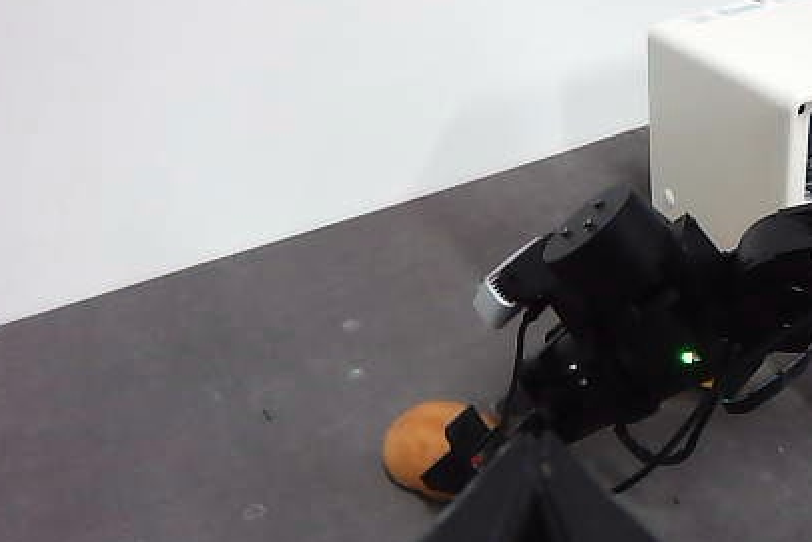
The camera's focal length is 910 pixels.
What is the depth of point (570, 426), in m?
0.51
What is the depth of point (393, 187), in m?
0.98
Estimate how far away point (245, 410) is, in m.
0.71
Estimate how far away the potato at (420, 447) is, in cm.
60.0
